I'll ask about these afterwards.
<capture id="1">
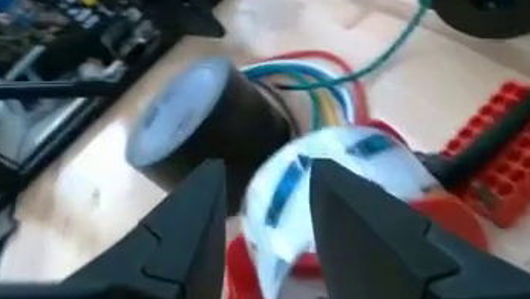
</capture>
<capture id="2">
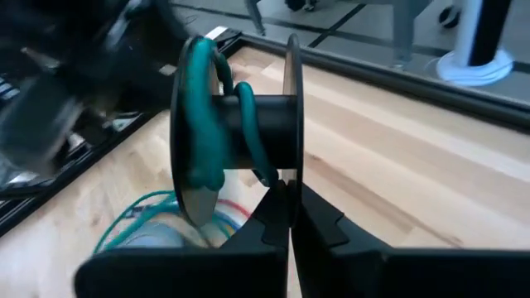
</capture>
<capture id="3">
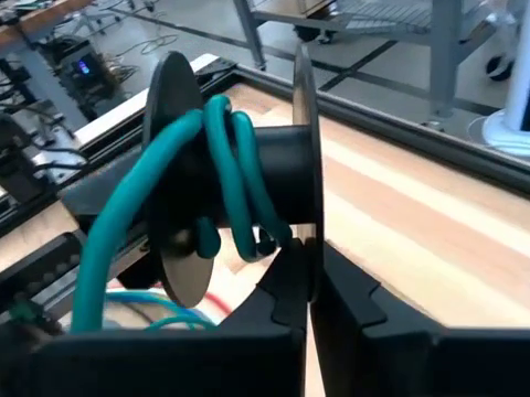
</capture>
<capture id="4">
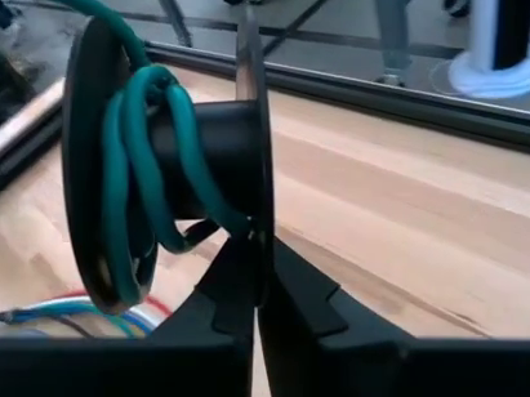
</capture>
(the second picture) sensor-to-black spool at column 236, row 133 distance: 10.2 cm
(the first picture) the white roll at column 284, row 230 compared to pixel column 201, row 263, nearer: pixel column 201, row 263
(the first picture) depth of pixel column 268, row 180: 20.2 cm
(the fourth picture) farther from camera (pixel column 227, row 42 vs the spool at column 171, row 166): pixel column 227, row 42
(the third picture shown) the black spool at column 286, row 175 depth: 10.1 cm
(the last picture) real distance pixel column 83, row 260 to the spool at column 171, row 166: 3.0 cm
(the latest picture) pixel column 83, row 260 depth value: 8.9 cm
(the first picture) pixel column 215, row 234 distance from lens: 8.0 cm
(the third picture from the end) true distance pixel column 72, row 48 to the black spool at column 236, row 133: 10.9 cm
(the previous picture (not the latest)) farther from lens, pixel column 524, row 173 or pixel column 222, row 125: pixel column 524, row 173
